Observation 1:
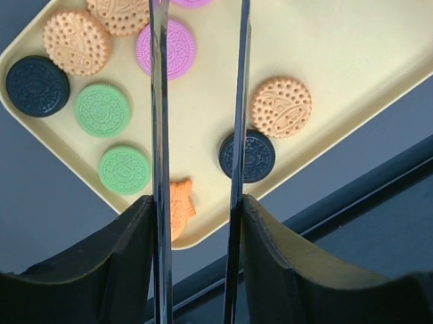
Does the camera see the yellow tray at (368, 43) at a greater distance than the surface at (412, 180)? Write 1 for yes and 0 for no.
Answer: 0
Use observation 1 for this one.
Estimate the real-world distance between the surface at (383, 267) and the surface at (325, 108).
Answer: Looks like 17.9 centimeters.
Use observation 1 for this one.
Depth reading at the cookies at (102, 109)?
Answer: The camera is 26.8 centimeters from the cookies at (102, 109).
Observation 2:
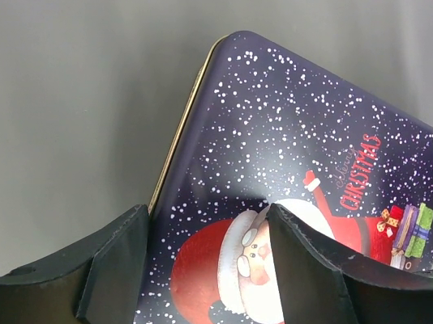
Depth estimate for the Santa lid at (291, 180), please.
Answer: Roughly 15.1 centimeters.
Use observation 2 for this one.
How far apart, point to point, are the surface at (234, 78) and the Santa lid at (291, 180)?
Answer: Close to 5.5 centimeters.
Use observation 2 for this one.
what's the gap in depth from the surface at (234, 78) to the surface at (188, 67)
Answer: Approximately 4.9 centimeters.
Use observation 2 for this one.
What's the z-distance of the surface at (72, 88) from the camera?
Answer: It's about 16.3 centimeters away.
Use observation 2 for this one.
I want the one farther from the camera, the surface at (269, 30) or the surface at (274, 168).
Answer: Probably the surface at (269, 30).
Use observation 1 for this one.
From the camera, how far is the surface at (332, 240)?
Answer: Depth: 34.1 centimeters.
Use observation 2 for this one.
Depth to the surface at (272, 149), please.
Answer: Roughly 14.6 centimeters.
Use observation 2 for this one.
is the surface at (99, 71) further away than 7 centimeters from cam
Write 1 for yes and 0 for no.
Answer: 1
